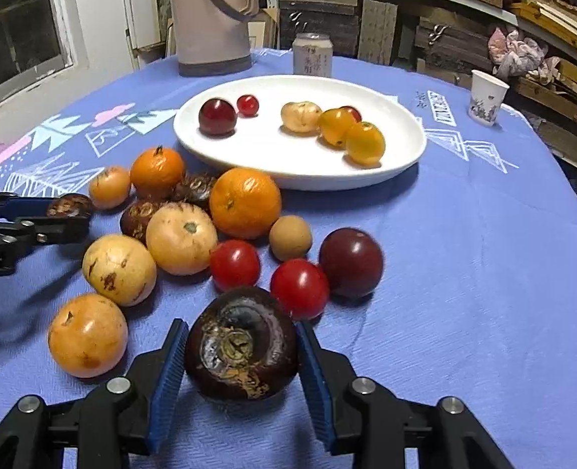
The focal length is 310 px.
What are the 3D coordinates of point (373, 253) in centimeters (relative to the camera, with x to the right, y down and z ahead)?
(4.6, 1.0, 16.1)

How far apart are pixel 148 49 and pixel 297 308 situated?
5.780ft

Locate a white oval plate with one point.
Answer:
(404,158)

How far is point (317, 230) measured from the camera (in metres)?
0.220

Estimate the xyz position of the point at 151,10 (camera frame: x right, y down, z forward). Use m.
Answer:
(-0.691, -1.276, 1.251)

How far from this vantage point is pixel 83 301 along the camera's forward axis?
0.125 metres

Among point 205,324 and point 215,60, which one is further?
point 215,60

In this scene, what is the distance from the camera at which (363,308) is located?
0.174 meters

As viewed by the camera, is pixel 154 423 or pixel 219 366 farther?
pixel 219 366

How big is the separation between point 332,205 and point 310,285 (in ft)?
0.340

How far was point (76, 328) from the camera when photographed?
11.3 centimetres

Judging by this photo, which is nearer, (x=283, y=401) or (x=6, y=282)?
(x=283, y=401)

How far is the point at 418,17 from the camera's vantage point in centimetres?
107.6

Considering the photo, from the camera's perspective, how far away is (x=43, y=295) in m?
0.159

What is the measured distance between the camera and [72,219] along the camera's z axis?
159 millimetres

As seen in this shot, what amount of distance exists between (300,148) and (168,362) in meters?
0.246

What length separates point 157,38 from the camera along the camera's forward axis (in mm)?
1390

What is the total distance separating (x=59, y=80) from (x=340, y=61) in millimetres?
1248
